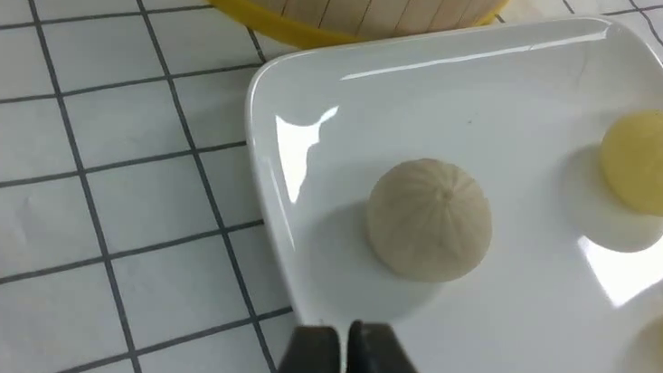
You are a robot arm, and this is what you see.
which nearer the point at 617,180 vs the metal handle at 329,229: No metal handle in view
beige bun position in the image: 430,220
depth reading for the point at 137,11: 38.1 centimeters
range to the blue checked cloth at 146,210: Not found
